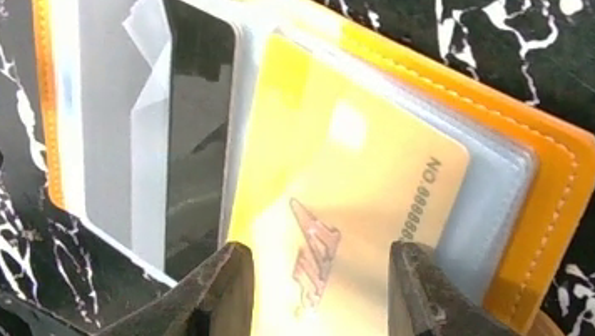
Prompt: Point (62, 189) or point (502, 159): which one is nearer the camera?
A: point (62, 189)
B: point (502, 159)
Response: B

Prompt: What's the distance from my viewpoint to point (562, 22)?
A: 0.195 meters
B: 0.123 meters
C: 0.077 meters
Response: B

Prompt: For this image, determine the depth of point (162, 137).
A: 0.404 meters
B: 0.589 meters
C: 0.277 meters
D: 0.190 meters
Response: D

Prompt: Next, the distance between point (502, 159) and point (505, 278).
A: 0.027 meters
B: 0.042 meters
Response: A

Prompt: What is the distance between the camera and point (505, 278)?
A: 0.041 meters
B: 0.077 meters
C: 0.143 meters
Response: C

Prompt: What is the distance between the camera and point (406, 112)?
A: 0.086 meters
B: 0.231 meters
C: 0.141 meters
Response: C

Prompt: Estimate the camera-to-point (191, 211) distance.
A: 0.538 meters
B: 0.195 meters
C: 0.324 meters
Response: B

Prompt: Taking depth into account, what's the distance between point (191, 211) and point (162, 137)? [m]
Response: 0.021 meters

